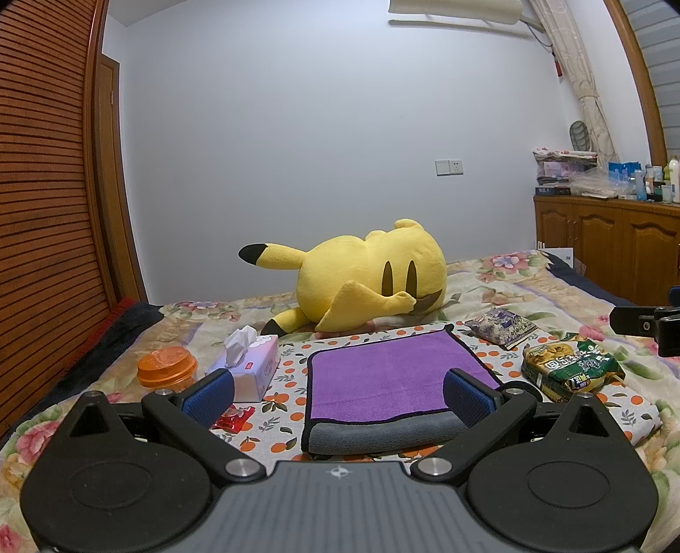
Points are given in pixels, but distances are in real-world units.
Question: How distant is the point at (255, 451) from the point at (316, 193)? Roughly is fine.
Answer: 1.6 meters

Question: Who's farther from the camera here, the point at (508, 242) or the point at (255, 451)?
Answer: The point at (508, 242)

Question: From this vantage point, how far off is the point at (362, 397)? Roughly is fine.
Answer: 0.5 meters

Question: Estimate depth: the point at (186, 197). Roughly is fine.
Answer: 1.8 meters

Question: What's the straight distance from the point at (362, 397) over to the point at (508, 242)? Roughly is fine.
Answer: 1.8 meters

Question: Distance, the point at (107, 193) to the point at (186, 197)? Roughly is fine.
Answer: 0.5 meters

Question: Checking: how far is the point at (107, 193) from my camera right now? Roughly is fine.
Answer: 1.5 meters

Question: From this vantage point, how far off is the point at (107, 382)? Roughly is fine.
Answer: 0.5 meters

